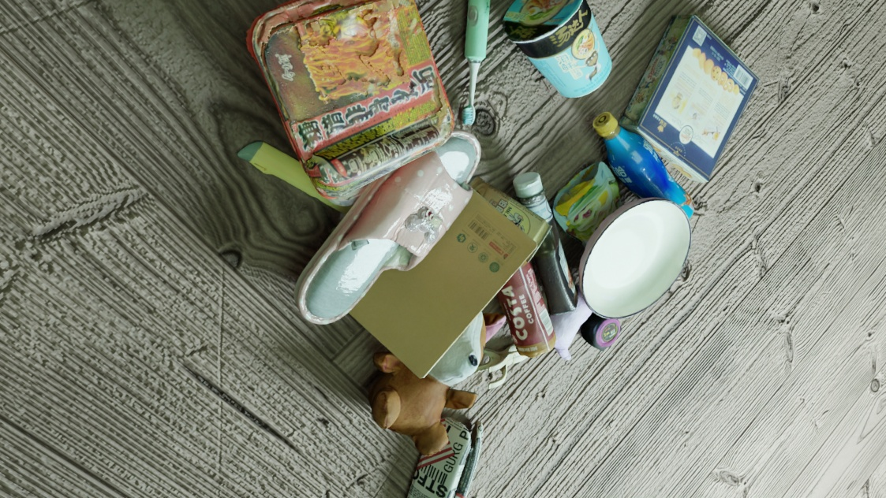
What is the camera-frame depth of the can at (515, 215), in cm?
89.2
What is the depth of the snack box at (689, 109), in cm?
106.0
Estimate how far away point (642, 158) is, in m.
1.00
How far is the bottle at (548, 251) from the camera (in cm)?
96.1
